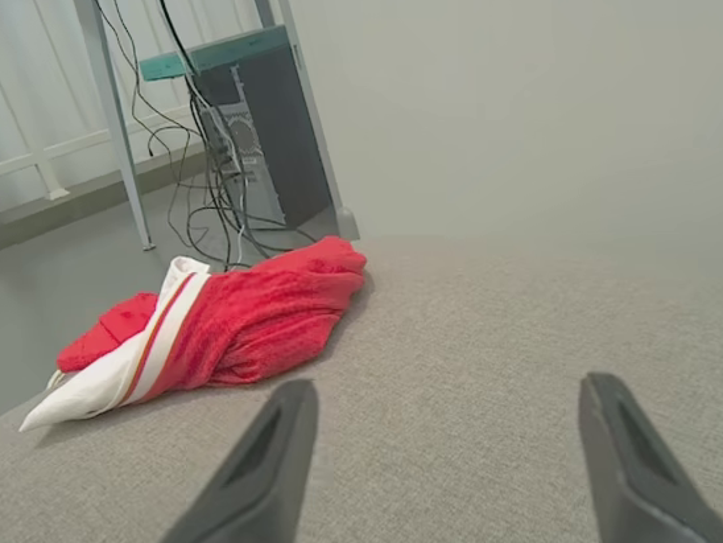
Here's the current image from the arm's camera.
(1) Straight-line distance, point (161, 182) to point (40, 237) in feet?
Solution: 1.9 ft
(2) Work out how far point (339, 196) is from the camera's viewpoint. Give it in feet.
Solution: 3.7 ft
(3) What's the distance to point (161, 182) from the camera position in feet?
Solution: 8.5 ft
(4) Estimate the camera's range to point (230, 135). Give it in feet.
Solution: 5.4 ft
(5) At what distance from the camera does point (40, 237) appear in feet?
Solution: 9.0 ft
(6) Work out how far point (389, 444) is from the camera's viewpoint. Give it in feet.
Solution: 1.0 ft
(7) Which has the larger distance to the camera, point (69, 184) or point (533, 430)?
Solution: point (69, 184)
